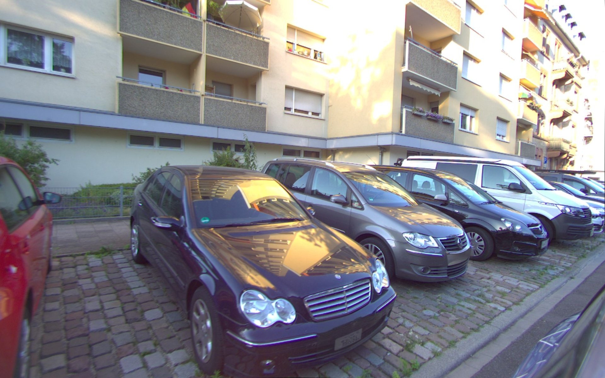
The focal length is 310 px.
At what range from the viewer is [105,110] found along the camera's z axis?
1066cm

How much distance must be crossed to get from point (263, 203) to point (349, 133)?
11.3m

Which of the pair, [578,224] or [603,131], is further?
[603,131]

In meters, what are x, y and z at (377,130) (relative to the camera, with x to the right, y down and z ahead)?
(3.50, -2.31, 13.80)

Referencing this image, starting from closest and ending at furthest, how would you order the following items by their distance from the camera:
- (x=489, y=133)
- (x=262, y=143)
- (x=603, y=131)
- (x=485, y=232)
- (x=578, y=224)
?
(x=485, y=232) → (x=578, y=224) → (x=262, y=143) → (x=489, y=133) → (x=603, y=131)

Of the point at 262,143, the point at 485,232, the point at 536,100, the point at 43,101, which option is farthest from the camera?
the point at 536,100

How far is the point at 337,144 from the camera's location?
14.8 metres

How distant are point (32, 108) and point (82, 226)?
520 centimetres

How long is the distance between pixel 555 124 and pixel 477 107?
54.1 ft

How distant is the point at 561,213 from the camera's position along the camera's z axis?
6.96 m

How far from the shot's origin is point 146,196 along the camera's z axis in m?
4.16

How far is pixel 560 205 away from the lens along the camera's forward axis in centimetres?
699

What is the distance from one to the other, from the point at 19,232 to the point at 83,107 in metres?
10.2

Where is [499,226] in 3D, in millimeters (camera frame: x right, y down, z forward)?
(3576, 703, 5569)

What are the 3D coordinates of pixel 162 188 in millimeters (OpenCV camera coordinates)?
(-1668, 35, 3825)

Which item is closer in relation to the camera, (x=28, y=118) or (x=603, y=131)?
(x=28, y=118)

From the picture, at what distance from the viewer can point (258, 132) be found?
13.2 m

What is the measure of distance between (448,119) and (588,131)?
1376 inches

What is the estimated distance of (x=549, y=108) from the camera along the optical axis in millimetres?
27070

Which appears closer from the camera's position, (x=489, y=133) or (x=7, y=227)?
(x=7, y=227)

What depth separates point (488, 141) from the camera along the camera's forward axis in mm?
19247

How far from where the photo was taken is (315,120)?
620 inches

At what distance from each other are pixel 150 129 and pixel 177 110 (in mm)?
1284
